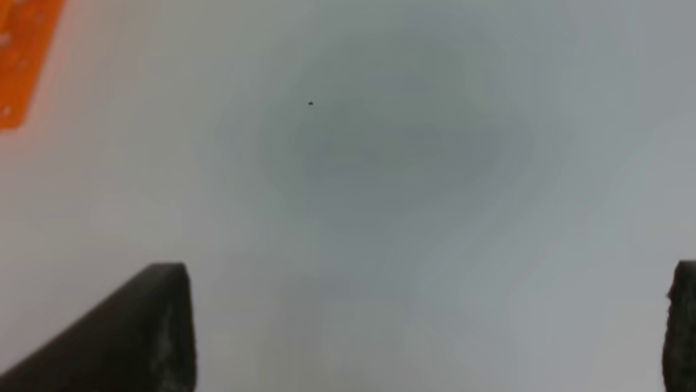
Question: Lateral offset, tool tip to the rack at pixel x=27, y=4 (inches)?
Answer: Left: 9.0 in.

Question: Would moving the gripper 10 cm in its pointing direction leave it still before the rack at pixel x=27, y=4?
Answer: Yes.

